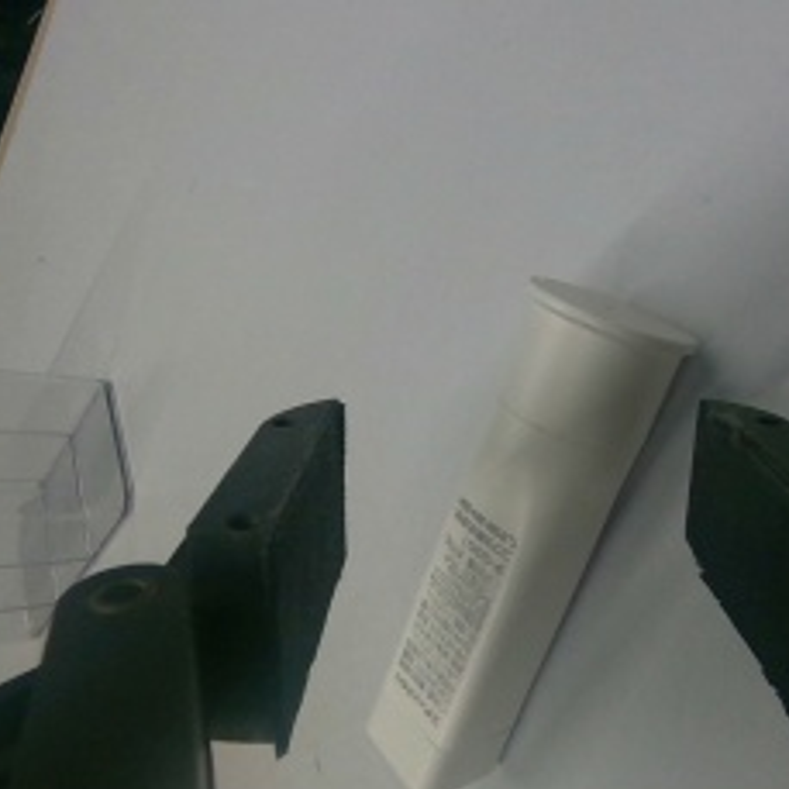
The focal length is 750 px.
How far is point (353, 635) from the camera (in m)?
0.183
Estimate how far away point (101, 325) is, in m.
0.303
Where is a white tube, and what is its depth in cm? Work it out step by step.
Pixel: (525, 525)
Edge pixels: (446, 521), (585, 572)
Size in pixels = √((585 − 446)² + (572 − 521)²) = 148 px
Real size ≈ 2.7 cm
Depth = focal length × real size / size in pixels = 750 × 2.7 / 148 = 13.7 cm
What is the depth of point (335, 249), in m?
0.195
